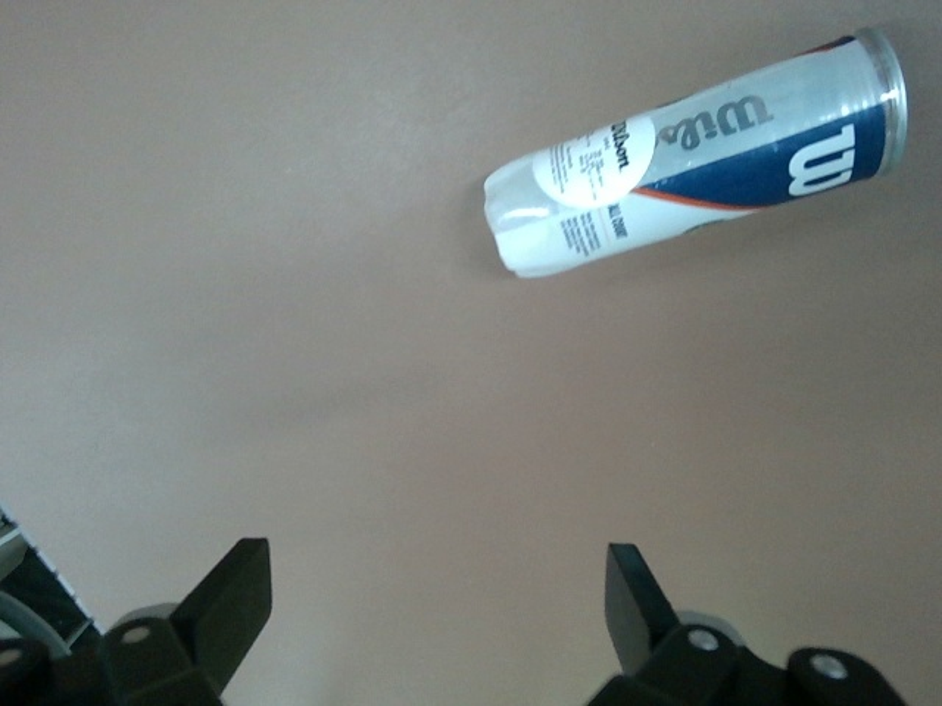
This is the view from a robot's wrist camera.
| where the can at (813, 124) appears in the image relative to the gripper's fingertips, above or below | Above. |
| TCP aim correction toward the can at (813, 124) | 7.0 in to the right and 6.6 in up. |
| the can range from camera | 11.1 in. |
